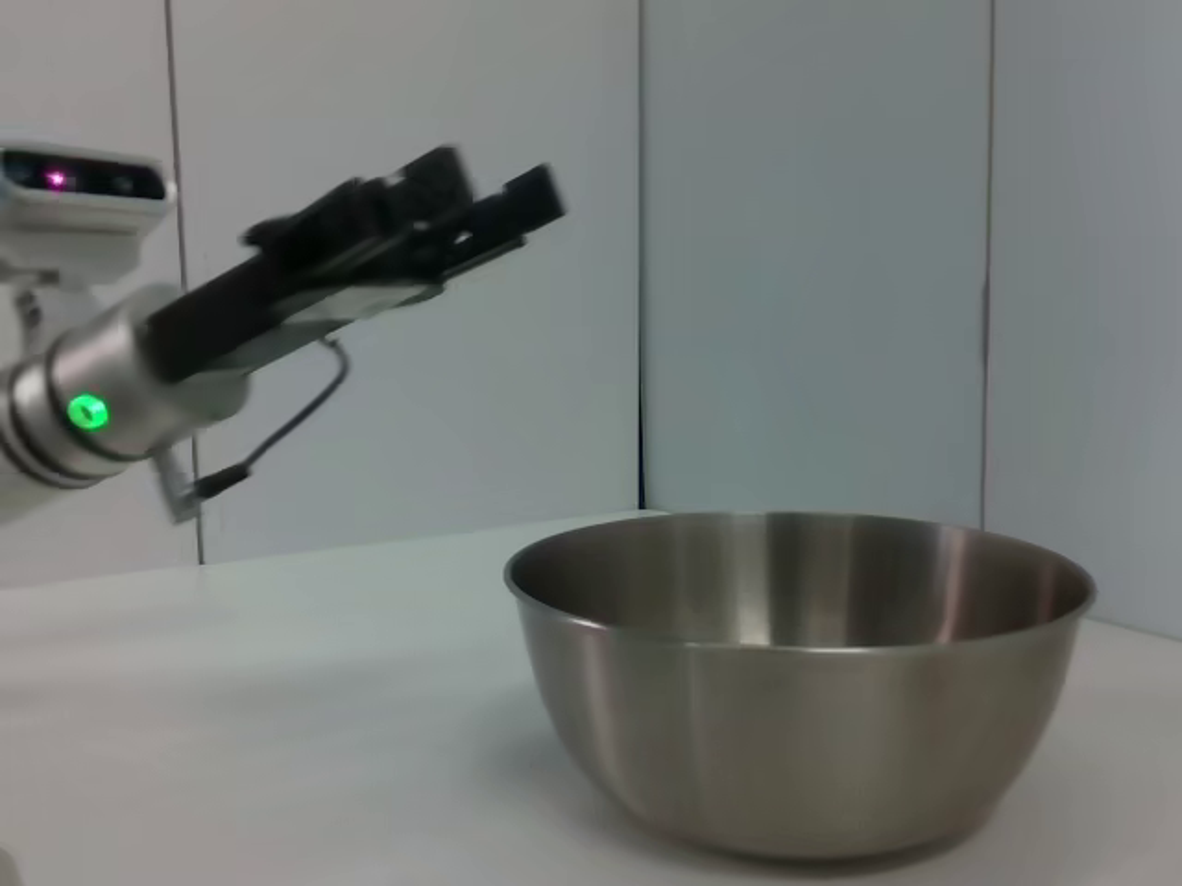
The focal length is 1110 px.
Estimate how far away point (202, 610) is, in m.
0.759
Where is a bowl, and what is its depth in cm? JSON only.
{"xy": [798, 674], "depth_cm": 34.4}
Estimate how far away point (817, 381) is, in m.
0.865
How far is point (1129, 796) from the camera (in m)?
0.452
